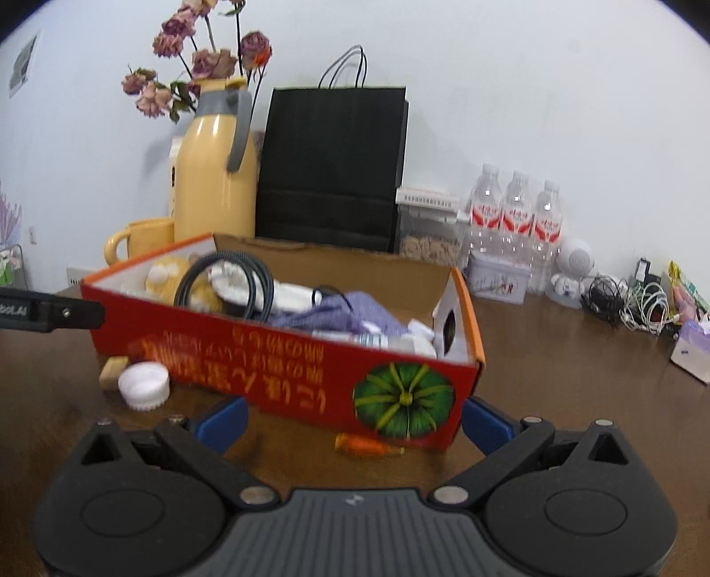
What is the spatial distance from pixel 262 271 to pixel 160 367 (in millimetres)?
109

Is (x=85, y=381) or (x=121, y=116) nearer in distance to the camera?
(x=85, y=381)

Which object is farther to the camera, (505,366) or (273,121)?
(273,121)

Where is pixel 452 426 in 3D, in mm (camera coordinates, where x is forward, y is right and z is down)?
(188, 58, 64)

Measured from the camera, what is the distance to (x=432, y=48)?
0.477m

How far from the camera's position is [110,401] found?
19.4 cm

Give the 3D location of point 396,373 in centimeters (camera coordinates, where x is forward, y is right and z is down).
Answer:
(17.9, 2.2, 2.9)

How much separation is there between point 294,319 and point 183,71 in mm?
816

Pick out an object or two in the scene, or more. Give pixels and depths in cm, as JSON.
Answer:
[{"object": "red box", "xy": [284, 355], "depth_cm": 19.0}, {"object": "orange tube", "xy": [368, 445], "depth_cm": 19.1}]

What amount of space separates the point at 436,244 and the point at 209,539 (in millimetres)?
518

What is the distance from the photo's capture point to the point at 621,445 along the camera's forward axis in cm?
6.2

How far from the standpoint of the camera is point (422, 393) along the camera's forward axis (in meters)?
0.181

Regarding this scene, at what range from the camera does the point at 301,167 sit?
0.532 m

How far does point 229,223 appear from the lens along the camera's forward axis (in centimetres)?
46.1

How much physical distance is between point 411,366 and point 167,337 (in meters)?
0.168

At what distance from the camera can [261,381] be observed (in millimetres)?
204

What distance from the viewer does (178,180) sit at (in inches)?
16.97

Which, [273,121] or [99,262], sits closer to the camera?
[273,121]
